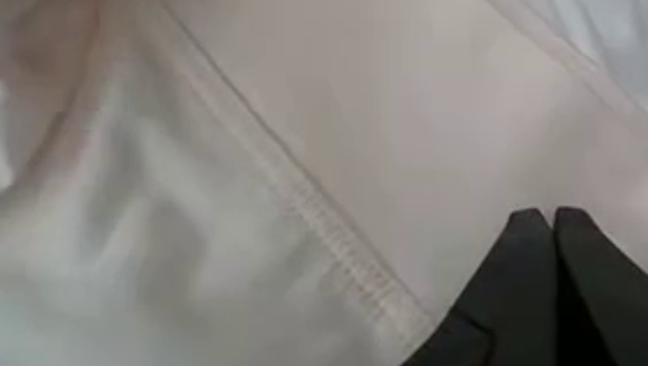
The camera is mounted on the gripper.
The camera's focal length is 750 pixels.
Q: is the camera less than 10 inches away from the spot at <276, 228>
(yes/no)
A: Yes.
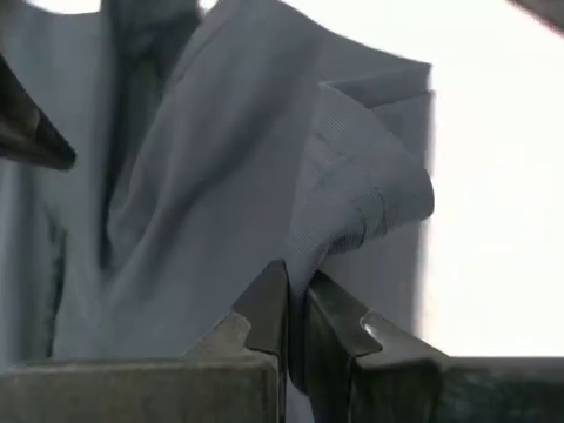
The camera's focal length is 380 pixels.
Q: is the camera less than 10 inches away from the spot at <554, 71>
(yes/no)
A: Yes.
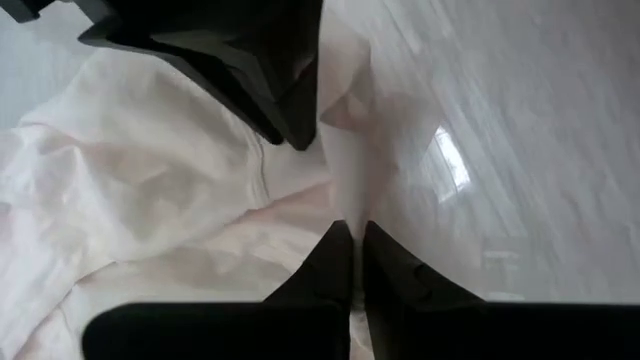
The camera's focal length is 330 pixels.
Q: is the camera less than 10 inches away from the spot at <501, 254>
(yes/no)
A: Yes.
